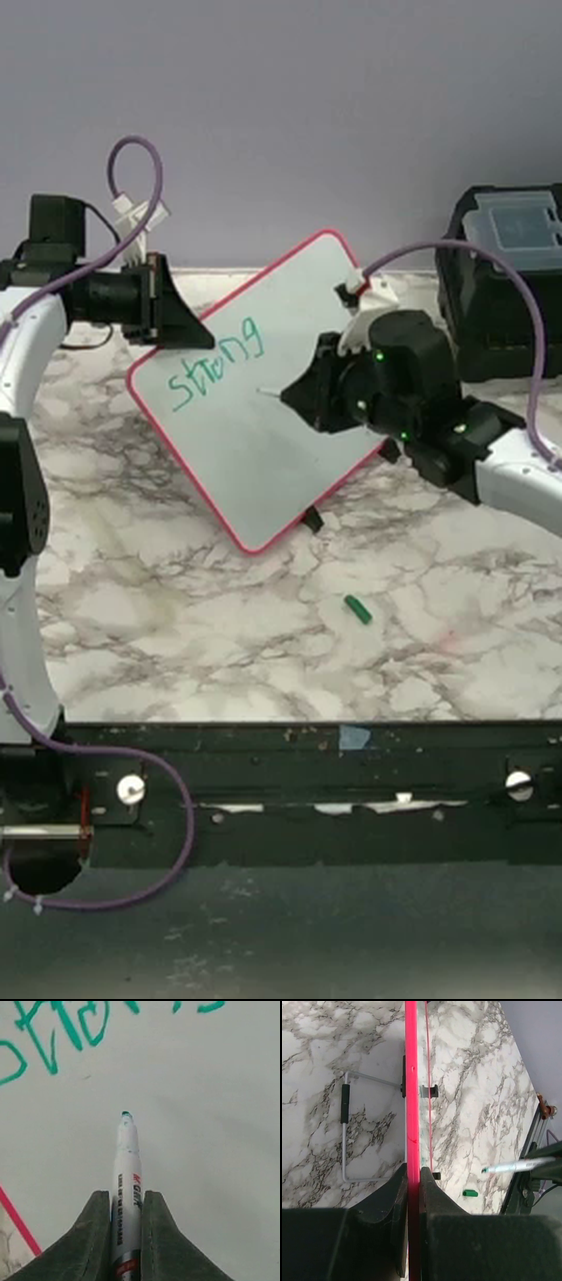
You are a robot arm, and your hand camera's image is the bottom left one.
> In the actual world, the white marker @ (125,1163) is how far from the surface at (223,1231)? No need to be exact. Don't use digits.
One hundred thirty-five millimetres.
> what depth is the surface at (241,1061) at
No need to be exact. Don't use digits.
Two hundred twenty-six millimetres.
> What depth does the camera see the surface at (223,1231) at? No need to be exact. Don't use digits.
Two hundred sixty-six millimetres.
> What's the depth of the surface at (272,1163) in this frame? No need to be exact. Don't use digits.
Two hundred forty-four millimetres.
> Depth reading at the white marker @ (125,1163)? No need to be exact. Don't use digits.
One hundred fifty millimetres.
> Please estimate how far the surface at (221,1259) lies from the surface at (272,1163). No need to be exact. Don't use digits.
Sixty-eight millimetres.
> Can you measure the surface at (117,1018) to the surface at (175,1105)? No need to be exact. Don't use digits.
Fifty-three millimetres.
> Estimate the camera's range to the surface at (175,1105). No need to be exact. Don't use digits.
Two hundred forty-one millimetres.
